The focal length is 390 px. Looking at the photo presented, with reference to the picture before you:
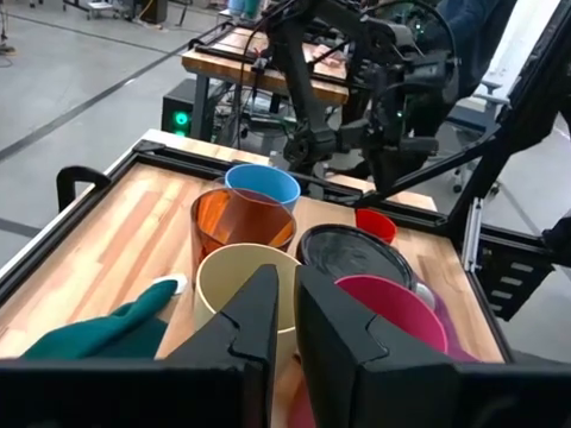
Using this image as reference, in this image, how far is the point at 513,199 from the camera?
3.29 m

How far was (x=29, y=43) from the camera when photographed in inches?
152.34

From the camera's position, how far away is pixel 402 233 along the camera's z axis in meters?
0.87

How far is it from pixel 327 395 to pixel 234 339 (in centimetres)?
2.4

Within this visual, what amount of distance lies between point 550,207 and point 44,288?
148.05 inches

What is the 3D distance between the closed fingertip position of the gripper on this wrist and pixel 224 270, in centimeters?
15.9

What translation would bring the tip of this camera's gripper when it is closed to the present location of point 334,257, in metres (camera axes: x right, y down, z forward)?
(0.038, 0.016, 0.210)

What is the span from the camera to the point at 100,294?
53.0 centimetres

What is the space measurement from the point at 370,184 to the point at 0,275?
0.75m

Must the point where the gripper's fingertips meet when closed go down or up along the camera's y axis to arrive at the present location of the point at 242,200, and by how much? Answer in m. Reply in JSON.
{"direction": "up", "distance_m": 0.033}

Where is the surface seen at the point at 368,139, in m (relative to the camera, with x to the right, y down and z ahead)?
(0.162, -0.147, 0.780)

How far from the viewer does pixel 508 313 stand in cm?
96.9

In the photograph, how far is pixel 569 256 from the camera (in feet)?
2.93

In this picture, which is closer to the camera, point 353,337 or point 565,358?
point 353,337

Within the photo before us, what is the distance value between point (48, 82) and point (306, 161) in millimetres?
3314

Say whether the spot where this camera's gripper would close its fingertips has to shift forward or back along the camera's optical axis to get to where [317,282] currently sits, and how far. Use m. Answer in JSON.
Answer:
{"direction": "back", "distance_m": 0.018}

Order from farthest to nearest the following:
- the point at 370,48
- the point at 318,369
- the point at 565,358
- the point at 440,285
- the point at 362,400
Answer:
the point at 565,358
the point at 440,285
the point at 370,48
the point at 318,369
the point at 362,400

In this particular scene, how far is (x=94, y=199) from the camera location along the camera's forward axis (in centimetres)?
68.4

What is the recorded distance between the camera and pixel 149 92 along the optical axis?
3.49 meters

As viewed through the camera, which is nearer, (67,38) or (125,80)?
(125,80)

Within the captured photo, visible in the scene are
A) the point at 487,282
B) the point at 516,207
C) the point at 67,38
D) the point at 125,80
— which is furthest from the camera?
the point at 67,38

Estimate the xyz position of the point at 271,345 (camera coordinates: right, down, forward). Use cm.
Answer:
(-0.3, 2.5, 7.2)

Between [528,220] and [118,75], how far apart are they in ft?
12.42

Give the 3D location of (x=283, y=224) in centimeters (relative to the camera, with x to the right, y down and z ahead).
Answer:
(-0.3, 0.9, 35.2)

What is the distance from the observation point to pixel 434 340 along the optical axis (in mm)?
237

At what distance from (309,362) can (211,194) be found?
0.27m

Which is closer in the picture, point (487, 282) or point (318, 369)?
point (318, 369)
